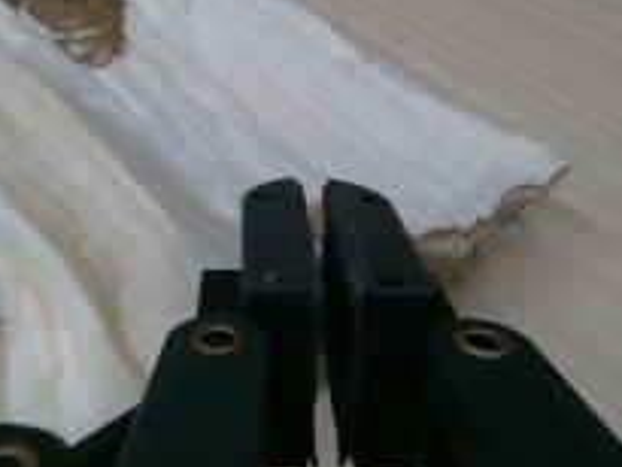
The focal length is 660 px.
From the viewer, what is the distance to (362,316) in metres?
0.074

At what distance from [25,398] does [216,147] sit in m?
0.085

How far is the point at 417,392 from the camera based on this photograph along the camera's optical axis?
0.076 meters

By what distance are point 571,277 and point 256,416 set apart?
139 mm

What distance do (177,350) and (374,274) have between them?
0.024m

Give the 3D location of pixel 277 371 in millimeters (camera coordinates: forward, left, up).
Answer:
(75, 4, -15)

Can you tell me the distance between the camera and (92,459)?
0.061 metres

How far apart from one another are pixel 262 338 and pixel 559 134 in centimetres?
16.3

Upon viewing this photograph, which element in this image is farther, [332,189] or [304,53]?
[304,53]

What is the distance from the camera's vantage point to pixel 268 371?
0.068 m

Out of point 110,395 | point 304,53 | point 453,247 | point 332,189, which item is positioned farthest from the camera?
point 304,53

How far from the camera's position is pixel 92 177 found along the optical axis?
0.615ft

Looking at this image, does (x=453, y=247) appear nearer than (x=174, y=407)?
No

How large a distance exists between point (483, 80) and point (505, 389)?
6.75 inches

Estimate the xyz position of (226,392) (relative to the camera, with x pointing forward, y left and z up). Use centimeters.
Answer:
(6.2, 0.8, -1.5)

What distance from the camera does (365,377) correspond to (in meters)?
0.076

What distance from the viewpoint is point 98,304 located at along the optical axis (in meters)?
0.163

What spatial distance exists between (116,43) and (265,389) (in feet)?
0.587

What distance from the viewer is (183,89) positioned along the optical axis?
0.202 metres

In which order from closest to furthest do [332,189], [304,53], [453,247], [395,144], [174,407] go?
[174,407] → [332,189] → [453,247] → [395,144] → [304,53]

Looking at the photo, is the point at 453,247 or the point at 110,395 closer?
the point at 110,395

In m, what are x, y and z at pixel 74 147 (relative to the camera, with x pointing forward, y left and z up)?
(0.193, 0.072, 0.026)

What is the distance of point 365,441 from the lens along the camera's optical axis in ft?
0.254
